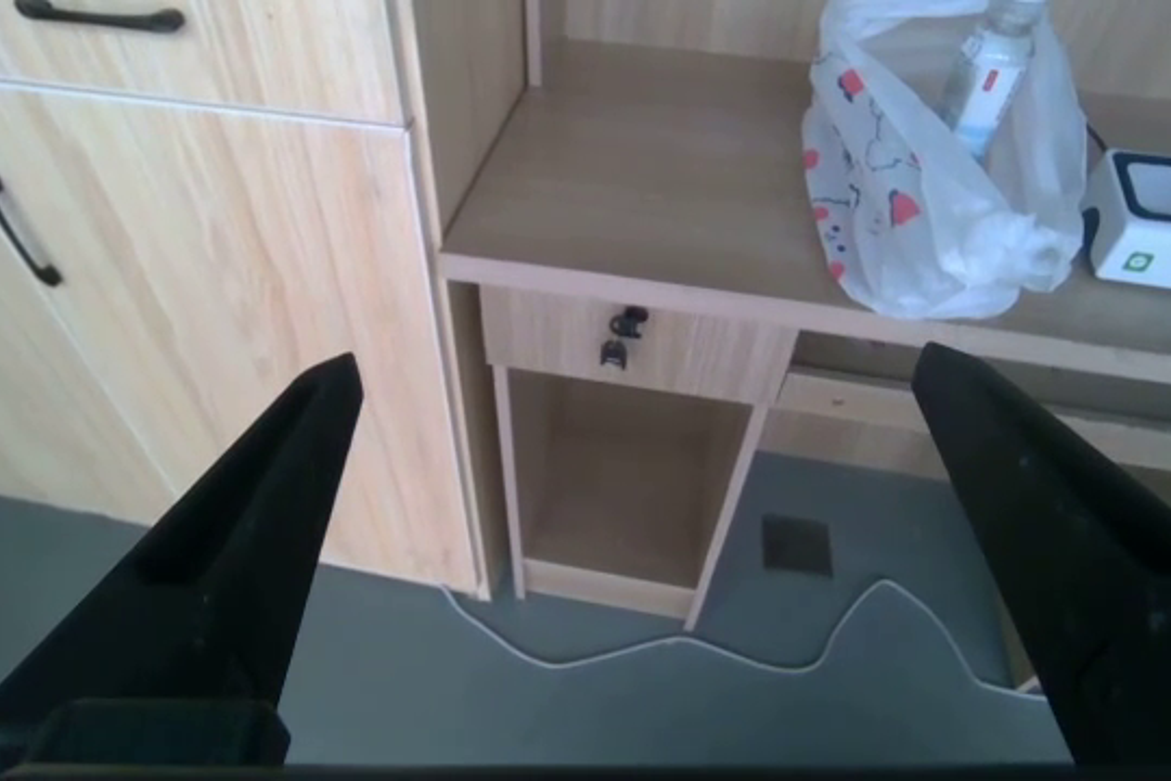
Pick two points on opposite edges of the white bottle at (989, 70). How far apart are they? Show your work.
Real size ≈ 4.7 cm
Edges: (959, 56), (1018, 83)
Size in the image = √((1018 − 959)² + (83 − 56)²) = 65 px
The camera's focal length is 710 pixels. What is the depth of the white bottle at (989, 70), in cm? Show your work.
Distance = focal length × real size / size in the image = 710 × 4.7 / 65 = 51.3 cm
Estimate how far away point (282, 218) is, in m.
0.567
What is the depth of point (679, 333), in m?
0.597
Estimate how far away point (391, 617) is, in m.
1.012
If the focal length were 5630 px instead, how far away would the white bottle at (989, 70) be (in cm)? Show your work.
Distance = focal length × real size / size in the image = 5630 × 4.7 / 65 = 407.1 cm
